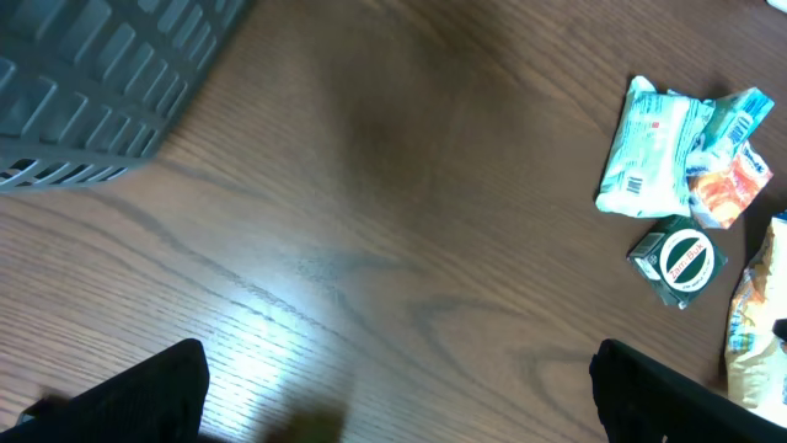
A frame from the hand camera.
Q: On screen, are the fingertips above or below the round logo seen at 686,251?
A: below
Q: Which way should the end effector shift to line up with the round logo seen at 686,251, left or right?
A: right
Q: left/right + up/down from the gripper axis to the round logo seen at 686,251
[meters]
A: right 0.26 and down 0.11
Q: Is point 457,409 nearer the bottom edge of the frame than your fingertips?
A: yes
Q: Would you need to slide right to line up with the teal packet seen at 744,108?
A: yes
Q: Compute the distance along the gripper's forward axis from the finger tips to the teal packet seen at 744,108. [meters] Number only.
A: 0.27
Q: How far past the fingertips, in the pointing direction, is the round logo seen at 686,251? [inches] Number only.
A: 9
